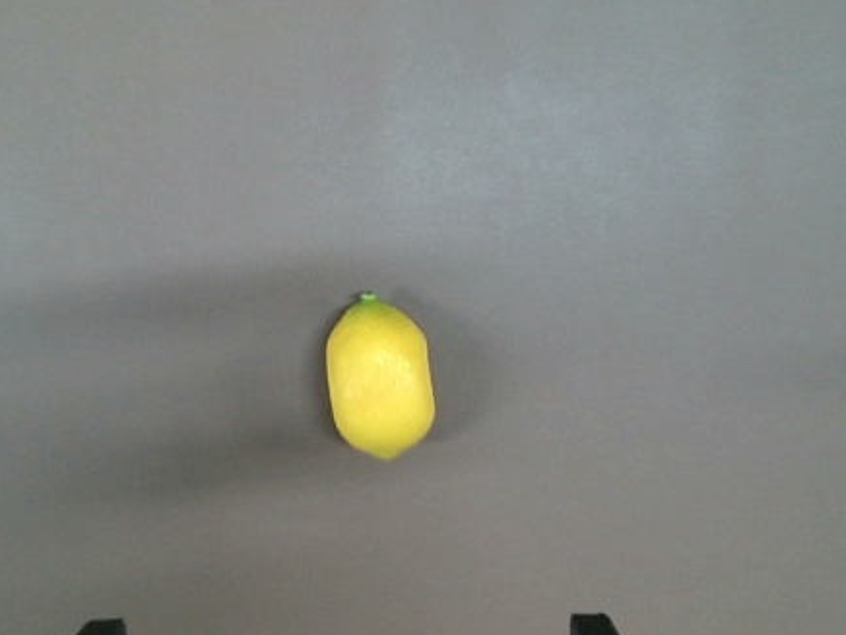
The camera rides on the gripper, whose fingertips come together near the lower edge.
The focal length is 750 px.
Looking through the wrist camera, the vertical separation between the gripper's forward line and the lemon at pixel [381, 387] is 1.3 cm up.
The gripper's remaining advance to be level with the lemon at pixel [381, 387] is 24.2 cm.
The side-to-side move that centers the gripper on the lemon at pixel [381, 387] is 0.3 cm right.
